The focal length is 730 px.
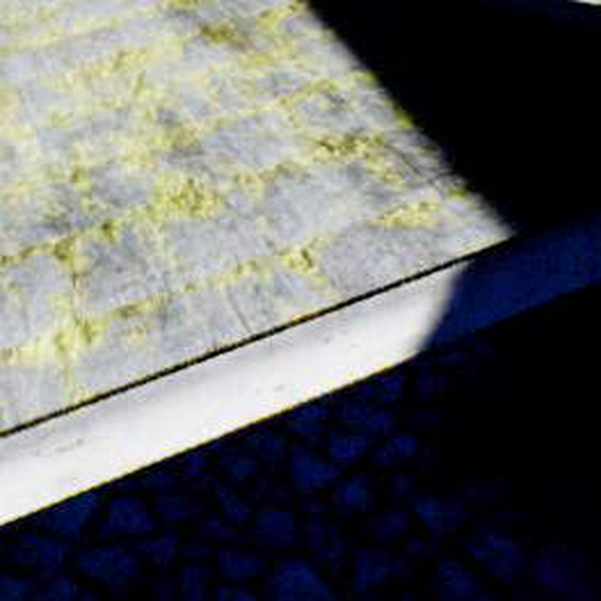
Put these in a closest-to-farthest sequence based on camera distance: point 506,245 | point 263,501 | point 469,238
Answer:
point 469,238 < point 506,245 < point 263,501

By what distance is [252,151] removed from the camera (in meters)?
2.44

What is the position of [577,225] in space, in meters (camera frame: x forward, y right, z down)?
(2.34, 0.81, -0.24)

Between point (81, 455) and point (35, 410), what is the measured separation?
0.27 meters

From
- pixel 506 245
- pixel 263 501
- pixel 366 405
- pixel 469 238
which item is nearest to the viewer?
pixel 469 238

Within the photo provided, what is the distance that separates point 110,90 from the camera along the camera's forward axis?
110 inches

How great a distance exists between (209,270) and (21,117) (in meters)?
1.22

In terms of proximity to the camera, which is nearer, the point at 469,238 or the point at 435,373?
the point at 469,238

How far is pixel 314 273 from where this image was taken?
6.65ft

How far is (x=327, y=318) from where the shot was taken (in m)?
2.09

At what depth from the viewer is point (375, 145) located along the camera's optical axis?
2.44 metres

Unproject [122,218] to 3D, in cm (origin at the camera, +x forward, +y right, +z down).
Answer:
(222, -56, -26)

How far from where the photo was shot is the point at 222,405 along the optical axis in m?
2.08

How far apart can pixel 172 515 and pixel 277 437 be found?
967 millimetres

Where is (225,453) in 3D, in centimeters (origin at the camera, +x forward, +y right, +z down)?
(565, -59, 110)

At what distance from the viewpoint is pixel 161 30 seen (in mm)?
3156

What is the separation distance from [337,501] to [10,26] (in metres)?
3.65

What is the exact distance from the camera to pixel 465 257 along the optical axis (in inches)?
82.8

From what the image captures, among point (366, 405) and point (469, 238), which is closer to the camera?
point (469, 238)

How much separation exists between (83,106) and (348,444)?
3578mm

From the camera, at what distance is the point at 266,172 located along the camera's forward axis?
2.36m

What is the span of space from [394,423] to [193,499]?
156 centimetres

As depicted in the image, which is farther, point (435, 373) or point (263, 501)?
point (435, 373)
